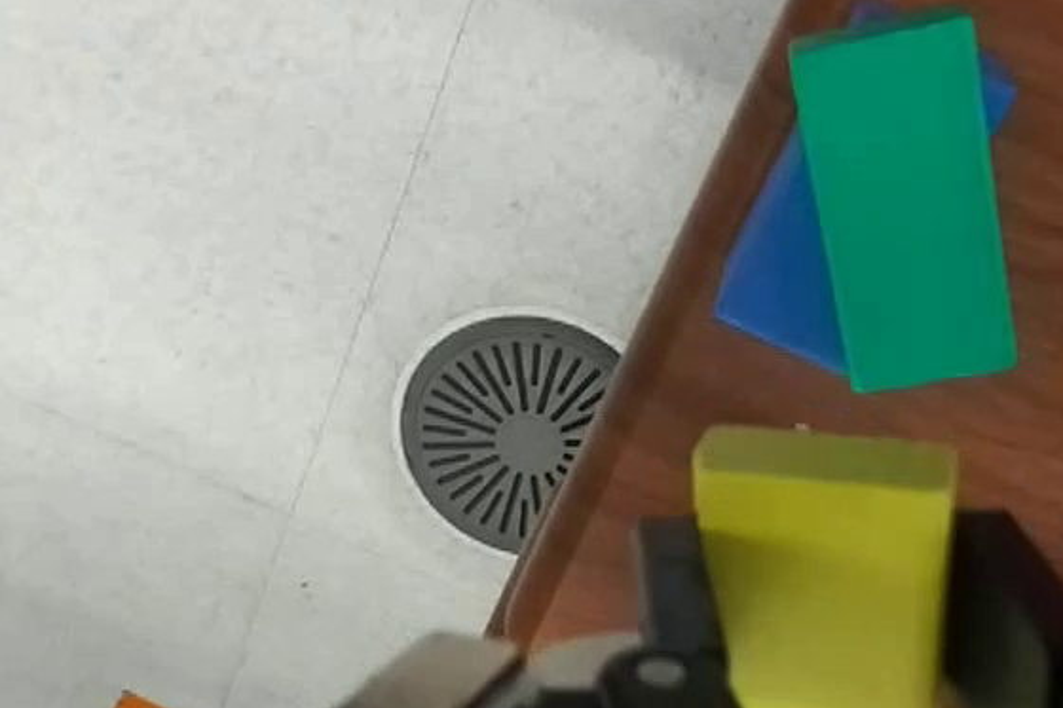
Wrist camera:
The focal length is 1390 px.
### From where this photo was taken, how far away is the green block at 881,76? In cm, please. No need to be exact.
21 cm.

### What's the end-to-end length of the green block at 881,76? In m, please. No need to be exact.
0.06 m.

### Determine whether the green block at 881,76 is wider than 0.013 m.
Yes.

